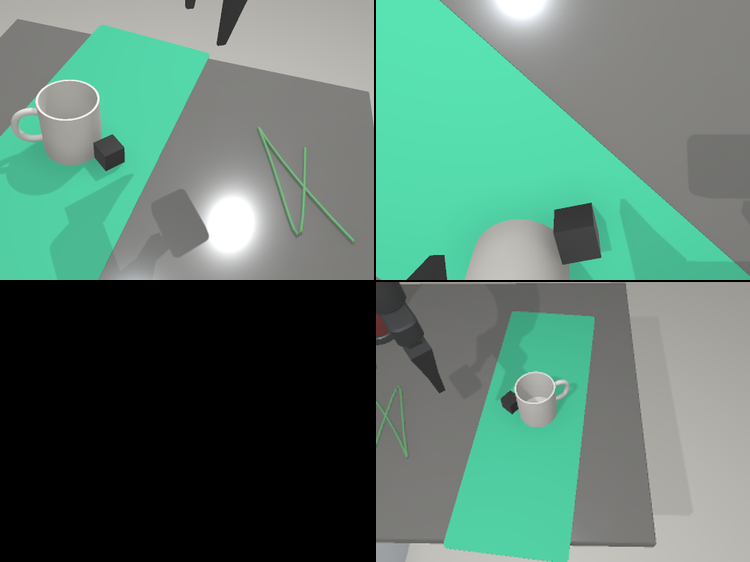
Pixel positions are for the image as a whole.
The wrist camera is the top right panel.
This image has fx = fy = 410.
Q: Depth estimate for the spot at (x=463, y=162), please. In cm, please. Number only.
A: 31.7
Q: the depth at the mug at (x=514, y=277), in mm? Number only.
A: 277
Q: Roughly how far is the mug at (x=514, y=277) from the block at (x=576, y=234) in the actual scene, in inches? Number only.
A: 2.2
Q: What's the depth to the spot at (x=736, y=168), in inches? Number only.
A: 12.6
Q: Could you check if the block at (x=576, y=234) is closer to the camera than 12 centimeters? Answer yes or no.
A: No.
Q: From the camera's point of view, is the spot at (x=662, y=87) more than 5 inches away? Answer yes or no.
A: Yes.
